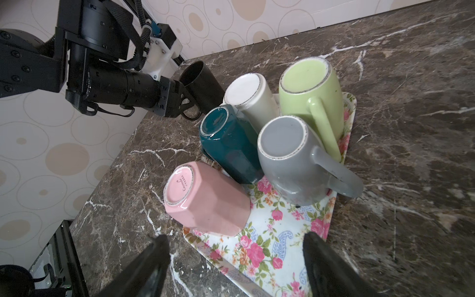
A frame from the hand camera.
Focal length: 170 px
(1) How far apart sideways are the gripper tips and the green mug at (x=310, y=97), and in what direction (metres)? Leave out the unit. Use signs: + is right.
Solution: 0.083
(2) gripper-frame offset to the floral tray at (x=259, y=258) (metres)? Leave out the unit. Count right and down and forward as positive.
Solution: [0.032, 0.137, 0.074]
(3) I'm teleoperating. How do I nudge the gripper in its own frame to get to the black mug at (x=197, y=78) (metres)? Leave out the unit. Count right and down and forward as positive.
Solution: [-0.083, -0.049, 0.325]
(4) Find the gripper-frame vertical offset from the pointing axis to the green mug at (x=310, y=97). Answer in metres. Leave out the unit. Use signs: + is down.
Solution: -0.051
